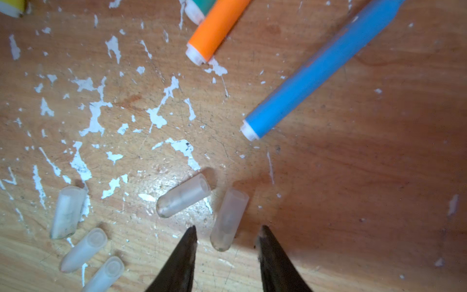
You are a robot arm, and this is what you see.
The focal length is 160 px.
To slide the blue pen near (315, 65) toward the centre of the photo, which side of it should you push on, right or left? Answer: Right
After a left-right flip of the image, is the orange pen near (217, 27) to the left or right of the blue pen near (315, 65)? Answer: Right
